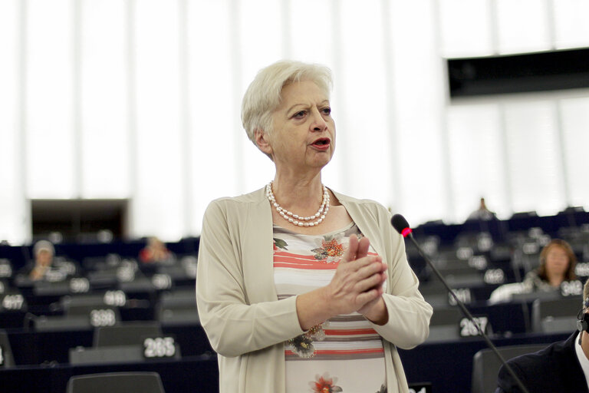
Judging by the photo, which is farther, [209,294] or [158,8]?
[158,8]

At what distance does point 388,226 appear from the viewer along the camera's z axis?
1928 mm

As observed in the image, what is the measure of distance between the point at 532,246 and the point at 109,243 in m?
7.80

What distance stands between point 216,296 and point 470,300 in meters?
5.10

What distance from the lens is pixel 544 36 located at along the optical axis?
62.9 feet

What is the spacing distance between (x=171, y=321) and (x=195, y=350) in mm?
602

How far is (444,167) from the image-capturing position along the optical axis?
18734 millimetres

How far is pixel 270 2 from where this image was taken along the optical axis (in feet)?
62.2

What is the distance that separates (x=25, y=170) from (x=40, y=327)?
12.4 meters

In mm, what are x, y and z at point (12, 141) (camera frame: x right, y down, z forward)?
(-6742, -1312, 17156)

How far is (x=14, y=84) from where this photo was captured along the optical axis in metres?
17.3

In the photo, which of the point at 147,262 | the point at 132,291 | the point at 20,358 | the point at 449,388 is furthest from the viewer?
the point at 147,262

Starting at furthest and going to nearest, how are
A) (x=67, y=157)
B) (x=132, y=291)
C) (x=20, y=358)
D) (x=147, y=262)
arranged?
(x=67, y=157) → (x=147, y=262) → (x=132, y=291) → (x=20, y=358)

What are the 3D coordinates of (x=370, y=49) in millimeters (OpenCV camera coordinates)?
(2006, -3900, 19047)

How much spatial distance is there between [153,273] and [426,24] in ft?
37.9

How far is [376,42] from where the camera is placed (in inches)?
750

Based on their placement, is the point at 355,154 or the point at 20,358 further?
the point at 355,154

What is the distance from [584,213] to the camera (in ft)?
46.3

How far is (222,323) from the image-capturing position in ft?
5.40

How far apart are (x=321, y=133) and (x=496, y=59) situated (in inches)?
679

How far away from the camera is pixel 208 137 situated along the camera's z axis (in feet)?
59.4

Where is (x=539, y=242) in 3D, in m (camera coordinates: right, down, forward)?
(3.87, 0.72, 11.33)
